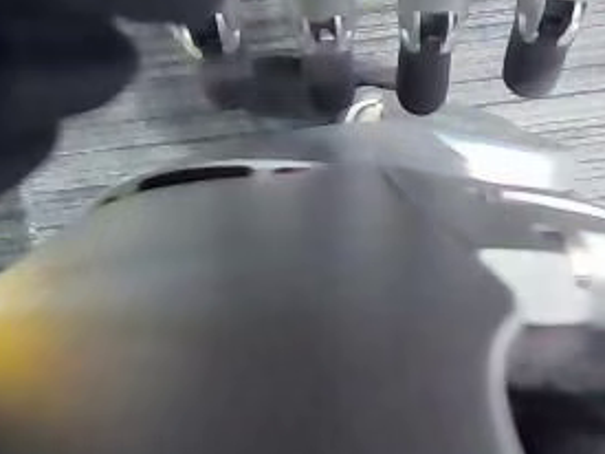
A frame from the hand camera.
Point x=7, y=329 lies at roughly 10.4 centimetres from the camera.
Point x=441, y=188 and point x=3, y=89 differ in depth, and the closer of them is point x=3, y=89.
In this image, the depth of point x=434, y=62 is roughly 21.1 centimetres.
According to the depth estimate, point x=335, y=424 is 8.8 centimetres from the camera.
